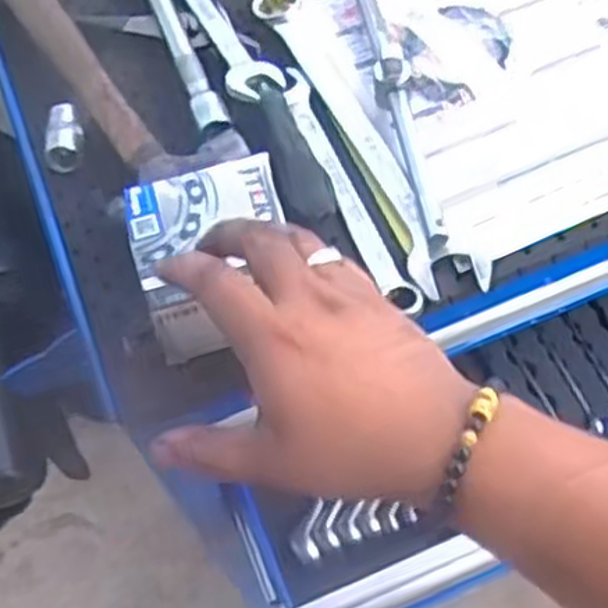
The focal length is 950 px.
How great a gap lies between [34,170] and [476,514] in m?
0.384

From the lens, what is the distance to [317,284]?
0.416m

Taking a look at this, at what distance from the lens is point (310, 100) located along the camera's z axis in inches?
24.65

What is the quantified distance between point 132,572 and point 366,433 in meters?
1.196

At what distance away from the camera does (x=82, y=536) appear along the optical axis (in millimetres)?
1502

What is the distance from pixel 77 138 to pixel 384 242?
0.697 feet

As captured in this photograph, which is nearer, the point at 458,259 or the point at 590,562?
the point at 590,562

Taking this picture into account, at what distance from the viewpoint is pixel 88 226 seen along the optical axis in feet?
1.979

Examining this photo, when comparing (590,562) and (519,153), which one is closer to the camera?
(590,562)

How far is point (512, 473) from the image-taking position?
0.365 meters

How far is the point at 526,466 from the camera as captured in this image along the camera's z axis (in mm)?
366

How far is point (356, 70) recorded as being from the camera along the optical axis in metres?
0.636

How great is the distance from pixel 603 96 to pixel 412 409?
319 mm

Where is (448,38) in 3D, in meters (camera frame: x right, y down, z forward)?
(0.097, -0.177, 0.631)

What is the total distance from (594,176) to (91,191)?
1.032 feet

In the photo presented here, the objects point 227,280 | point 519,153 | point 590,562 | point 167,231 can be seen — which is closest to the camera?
point 590,562

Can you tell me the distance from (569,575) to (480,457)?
57 millimetres

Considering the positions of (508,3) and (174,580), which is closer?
(508,3)

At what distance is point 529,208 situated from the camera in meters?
0.560

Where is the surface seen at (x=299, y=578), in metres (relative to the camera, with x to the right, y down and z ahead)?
(-0.003, 0.182, 0.630)

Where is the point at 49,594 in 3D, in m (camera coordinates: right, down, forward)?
(-0.381, 0.436, 1.450)

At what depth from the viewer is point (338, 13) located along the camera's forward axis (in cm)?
66.4

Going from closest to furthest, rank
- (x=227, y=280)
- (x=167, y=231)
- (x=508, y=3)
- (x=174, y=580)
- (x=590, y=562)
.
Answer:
(x=590, y=562) → (x=227, y=280) → (x=167, y=231) → (x=508, y=3) → (x=174, y=580)
